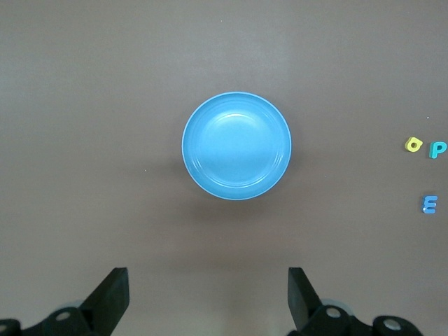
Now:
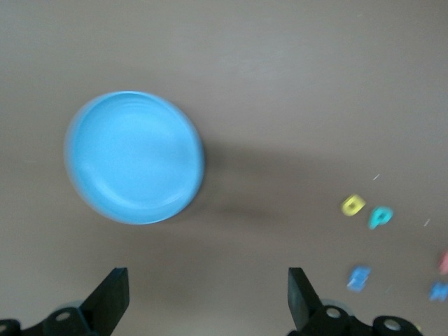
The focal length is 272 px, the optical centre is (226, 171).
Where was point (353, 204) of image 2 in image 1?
[414, 143]
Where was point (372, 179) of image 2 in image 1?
[425, 119]
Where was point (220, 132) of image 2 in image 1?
[297, 110]
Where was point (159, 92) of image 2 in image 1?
[244, 89]
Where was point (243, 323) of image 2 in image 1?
[342, 264]
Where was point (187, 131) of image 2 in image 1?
[275, 113]
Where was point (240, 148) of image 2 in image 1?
[315, 118]
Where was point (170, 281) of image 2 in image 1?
[276, 243]
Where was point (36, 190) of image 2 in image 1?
[153, 193]
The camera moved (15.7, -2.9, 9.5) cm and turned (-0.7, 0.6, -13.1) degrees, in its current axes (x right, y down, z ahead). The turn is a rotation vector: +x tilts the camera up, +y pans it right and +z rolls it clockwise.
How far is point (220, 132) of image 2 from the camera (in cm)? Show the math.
In image 1: (297, 110)
Lens distortion: small
Corrected for the turn = (297, 110) rotated by (0.7, -0.6, 13.1) degrees = (306, 124)
Disparity in x = 306 − 220 = 86 px
Pixels from centre = 306 − 226 = 80 px
Depth = (focal length × move right − pixels from centre × move ahead) ÷ disparity = (272 × 15.7 − 80 × 9.5) ÷ 86 = (4270.4 − 760) ÷ 86 = 3510.4 ÷ 86 = 40.8 cm
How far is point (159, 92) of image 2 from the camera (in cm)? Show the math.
In image 1: (244, 89)
Lens distortion: small
Corrected for the turn = (244, 89) rotated by (0.7, -0.6, 13.1) degrees = (260, 91)
Disparity in x = 260 − 159 = 101 px
Pixels from centre = 260 − 226 = 34 px
Depth = (focal length × move right − pixels from centre × move ahead) ÷ disparity = (272 × 15.7 − 34 × 9.5) ÷ 101 = (4270.4 − 323) ÷ 101 = 3947.4 ÷ 101 = 39.1 cm
